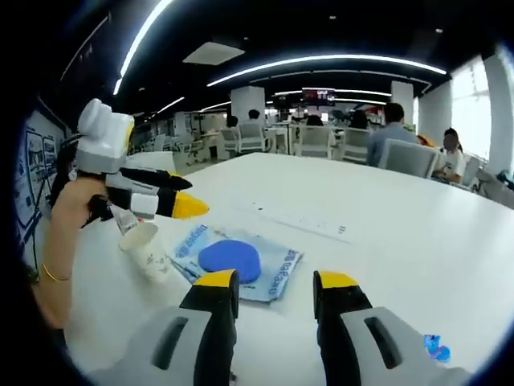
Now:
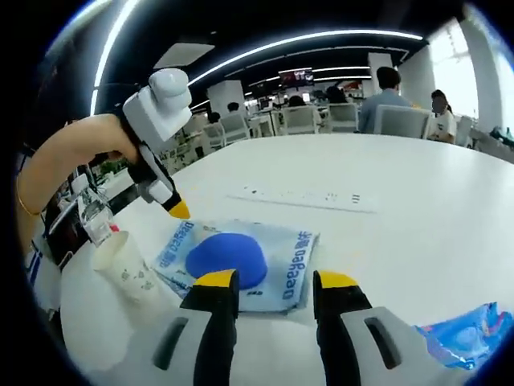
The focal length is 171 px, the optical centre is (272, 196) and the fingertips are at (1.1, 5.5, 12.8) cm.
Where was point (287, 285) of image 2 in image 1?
[273, 285]
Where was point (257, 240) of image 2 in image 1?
[257, 249]
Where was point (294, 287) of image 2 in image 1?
[277, 287]
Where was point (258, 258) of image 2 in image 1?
[255, 263]
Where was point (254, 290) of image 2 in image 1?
[249, 285]
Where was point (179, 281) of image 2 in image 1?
[191, 270]
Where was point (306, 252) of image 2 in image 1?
[291, 265]
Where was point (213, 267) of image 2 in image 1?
[220, 264]
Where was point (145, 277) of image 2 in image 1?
[164, 263]
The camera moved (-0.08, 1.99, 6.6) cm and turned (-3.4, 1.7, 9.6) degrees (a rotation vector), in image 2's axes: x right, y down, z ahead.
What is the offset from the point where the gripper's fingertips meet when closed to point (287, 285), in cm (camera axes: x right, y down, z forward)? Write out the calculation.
Same point in image 1: (273, 285)
Lens distortion: too large to triangulate
Depth: about 14.2 cm
Right of the camera: about 1.4 cm
Down from the camera: about 8.2 cm
Offset = (right, down, depth) - fingertips = (1.4, 8.2, 14.2) - (1.1, 5.5, 12.8) = (0.3, 2.7, 1.4) cm
Between the fingers? no
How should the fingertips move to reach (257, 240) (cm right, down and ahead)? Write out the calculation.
Same point in image 1: (257, 249)
Lens distortion: small
With the camera's turn undone = (257, 249) rotated by (3.4, -1.7, -9.6) degrees = (260, 240)
Shift in x = 260 - 257 = 3 px, too small to triangulate
Depth: about 20.9 cm
Right of the camera = (x - centre x) * depth / focal length = (257 - 272) * 20.9 / 171 = -1.8 cm
Down from the camera = (y - centre y) * depth / focal length = (240 - 196) * 20.9 / 171 = 5.4 cm
Offset = (right, down, depth) - fingertips = (-1.8, 5.4, 20.9) - (1.1, 5.5, 12.8) = (-2.9, -0.1, 8.1) cm
Between the fingers? no
